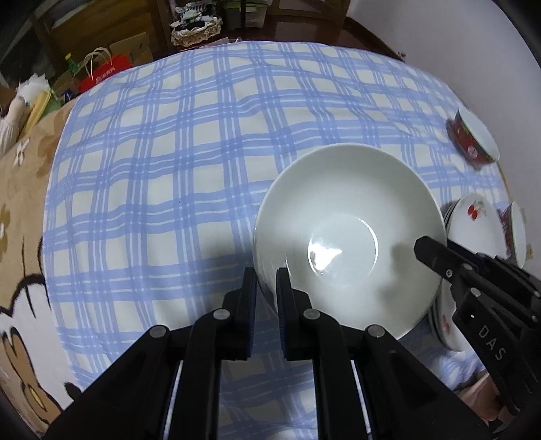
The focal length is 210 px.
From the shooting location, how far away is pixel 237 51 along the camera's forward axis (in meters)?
0.227

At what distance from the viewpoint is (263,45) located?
0.788 ft

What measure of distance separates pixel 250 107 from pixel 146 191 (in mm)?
140

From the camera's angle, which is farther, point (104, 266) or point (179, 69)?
point (179, 69)

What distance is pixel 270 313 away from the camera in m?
0.153

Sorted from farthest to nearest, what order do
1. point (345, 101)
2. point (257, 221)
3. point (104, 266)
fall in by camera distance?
point (345, 101), point (104, 266), point (257, 221)

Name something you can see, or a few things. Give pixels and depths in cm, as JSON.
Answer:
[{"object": "counter", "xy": [203, 134], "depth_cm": 19.8}, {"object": "white bowl", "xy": [347, 237], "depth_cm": 16.6}]

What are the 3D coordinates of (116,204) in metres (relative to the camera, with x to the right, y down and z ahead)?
(-0.146, -0.015, 0.163)

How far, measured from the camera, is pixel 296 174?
0.137 meters

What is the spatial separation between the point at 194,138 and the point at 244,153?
5.8 centimetres

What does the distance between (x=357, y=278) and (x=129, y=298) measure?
0.195 m

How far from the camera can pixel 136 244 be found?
0.155 m

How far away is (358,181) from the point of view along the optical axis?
15.0cm

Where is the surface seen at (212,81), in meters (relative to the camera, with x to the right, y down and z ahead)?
(-0.071, -0.178, 0.217)

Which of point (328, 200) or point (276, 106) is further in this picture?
point (276, 106)

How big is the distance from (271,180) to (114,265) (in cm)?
16.1

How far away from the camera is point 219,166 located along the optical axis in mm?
185

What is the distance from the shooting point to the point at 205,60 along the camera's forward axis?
0.722 feet
